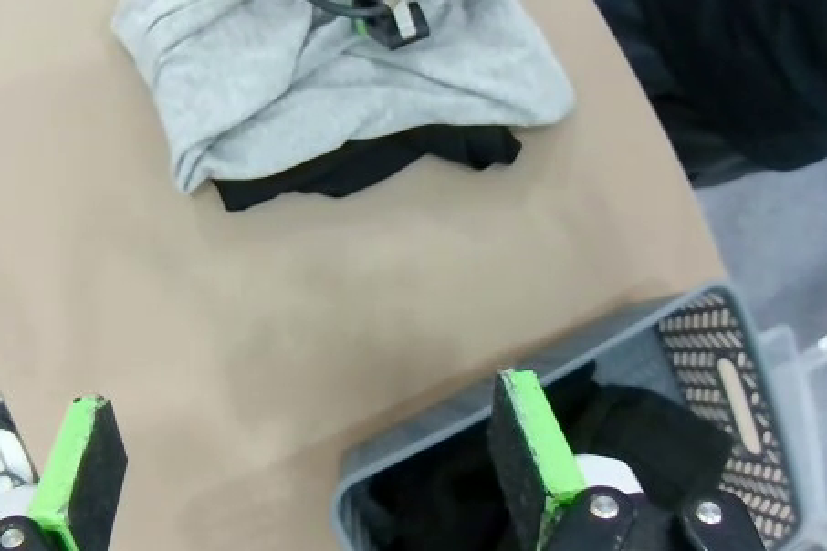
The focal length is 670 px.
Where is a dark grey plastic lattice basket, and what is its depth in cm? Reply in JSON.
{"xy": [731, 389], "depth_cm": 42.7}
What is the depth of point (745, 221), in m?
1.45
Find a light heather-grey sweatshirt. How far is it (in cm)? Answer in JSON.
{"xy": [282, 79], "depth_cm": 47.2}
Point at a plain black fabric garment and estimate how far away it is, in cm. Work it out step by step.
Pixel: (356, 165)
Opposite edges: (220, 193), (514, 135)
Size in pixels = √((514 - 220)² + (193 - 135)²) = 300 px
Physical size ≈ 22.5 cm
Depth = focal length × physical size / size in pixels = 670 × 22.5 / 300 = 50.2 cm
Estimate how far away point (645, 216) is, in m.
0.52
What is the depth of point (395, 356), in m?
0.50
